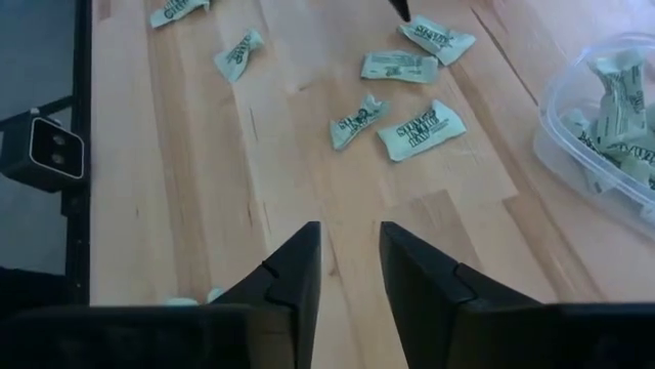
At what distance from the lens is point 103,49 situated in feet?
1.147

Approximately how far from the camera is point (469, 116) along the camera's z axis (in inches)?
9.88

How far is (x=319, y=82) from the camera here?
285mm

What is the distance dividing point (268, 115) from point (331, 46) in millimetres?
85

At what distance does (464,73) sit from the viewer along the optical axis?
0.265 m

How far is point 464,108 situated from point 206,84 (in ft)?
0.736

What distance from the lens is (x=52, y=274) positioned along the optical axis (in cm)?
26.0

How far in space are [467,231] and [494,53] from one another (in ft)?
0.492

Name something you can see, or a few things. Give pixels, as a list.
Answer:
- clear bin [605, 113]

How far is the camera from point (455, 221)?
0.224m

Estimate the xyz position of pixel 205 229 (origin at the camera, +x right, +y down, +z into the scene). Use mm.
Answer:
(-91, 35, 253)

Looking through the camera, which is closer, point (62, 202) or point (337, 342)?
point (337, 342)

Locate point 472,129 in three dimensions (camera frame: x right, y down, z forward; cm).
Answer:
(10.9, -3.9, 24.6)

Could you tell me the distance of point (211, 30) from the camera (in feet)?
1.090

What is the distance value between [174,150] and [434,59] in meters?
0.229

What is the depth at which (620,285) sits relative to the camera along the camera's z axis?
194 mm

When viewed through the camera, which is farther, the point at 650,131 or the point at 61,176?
the point at 61,176

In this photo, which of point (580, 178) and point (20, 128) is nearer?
point (580, 178)
